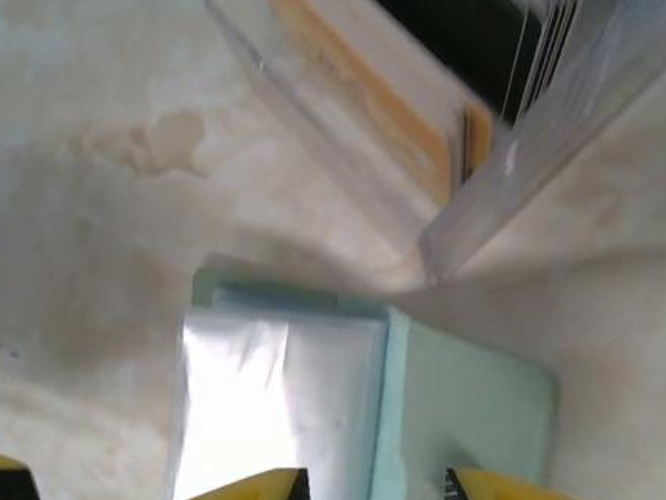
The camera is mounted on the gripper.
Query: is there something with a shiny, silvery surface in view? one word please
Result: yes
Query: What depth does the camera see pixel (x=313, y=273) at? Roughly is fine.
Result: Approx. 218 millimeters.
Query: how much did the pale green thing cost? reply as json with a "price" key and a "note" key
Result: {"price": null, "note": "can't tell the price from a photo"}
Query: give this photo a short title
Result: green case and clear box on a mottled surface
